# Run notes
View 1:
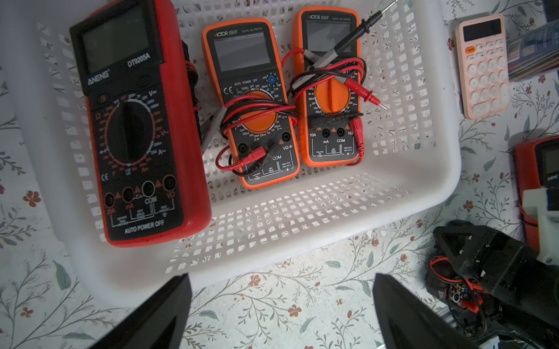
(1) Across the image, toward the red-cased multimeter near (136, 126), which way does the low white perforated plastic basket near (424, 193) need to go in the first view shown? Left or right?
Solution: Left
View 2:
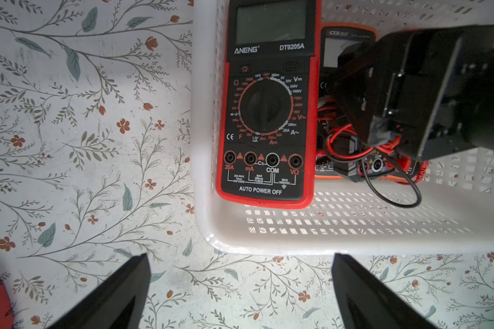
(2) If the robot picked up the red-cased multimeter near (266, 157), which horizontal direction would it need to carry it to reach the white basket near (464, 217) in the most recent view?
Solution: Right
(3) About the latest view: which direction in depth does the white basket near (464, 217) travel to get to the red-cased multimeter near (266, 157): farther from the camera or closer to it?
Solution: Closer
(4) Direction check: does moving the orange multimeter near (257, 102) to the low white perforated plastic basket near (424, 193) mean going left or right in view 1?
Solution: Right
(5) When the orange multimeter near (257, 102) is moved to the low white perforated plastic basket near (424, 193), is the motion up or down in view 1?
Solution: Down
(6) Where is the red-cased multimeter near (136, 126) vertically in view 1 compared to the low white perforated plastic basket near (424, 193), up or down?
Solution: Up
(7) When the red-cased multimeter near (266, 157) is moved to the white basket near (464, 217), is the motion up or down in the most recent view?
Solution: Down
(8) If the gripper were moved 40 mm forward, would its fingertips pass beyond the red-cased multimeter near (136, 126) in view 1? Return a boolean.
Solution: False
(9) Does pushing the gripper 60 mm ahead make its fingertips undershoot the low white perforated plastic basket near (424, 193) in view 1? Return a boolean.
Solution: True
